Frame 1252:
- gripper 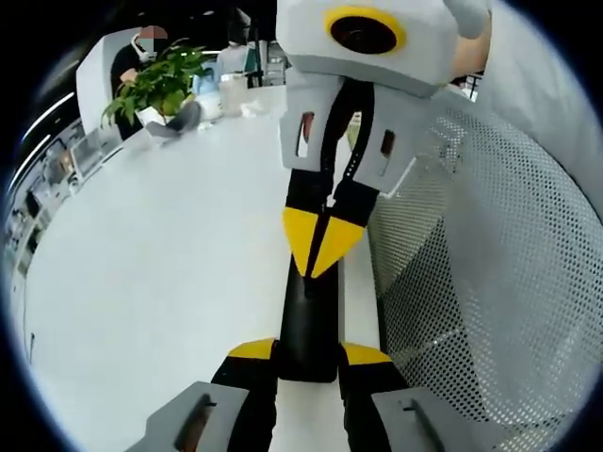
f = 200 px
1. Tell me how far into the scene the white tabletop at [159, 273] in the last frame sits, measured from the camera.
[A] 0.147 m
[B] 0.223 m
[A] 0.147 m
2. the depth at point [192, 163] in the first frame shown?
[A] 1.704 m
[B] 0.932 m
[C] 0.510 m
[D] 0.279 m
[D] 0.279 m
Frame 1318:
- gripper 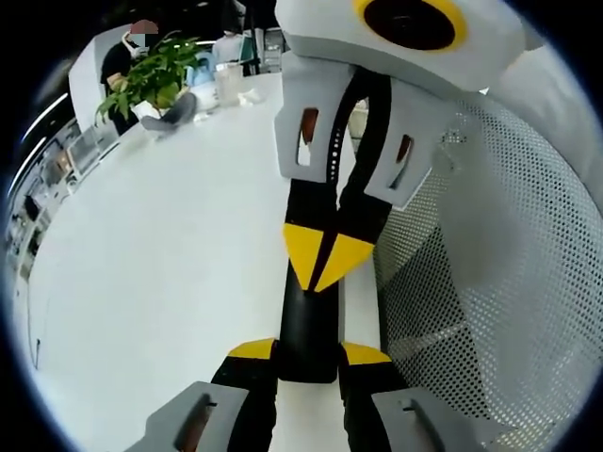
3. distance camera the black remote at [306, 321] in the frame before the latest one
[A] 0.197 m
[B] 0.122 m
[B] 0.122 m
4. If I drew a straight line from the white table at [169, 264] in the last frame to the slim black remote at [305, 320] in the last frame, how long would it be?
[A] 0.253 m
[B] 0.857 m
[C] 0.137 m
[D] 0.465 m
[C] 0.137 m
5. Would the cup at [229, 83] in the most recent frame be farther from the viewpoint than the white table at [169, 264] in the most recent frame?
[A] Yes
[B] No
[A] Yes
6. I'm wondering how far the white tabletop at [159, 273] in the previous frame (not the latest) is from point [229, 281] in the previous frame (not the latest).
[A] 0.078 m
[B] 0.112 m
[A] 0.078 m
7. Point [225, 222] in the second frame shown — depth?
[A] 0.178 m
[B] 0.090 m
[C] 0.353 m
[A] 0.178 m
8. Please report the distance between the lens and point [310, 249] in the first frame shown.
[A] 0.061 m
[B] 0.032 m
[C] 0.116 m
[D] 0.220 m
[C] 0.116 m
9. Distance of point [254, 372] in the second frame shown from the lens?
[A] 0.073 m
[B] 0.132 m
[A] 0.073 m
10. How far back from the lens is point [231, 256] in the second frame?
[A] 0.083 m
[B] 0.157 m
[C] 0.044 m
[B] 0.157 m
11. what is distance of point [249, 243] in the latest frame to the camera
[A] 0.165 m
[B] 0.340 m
[A] 0.165 m
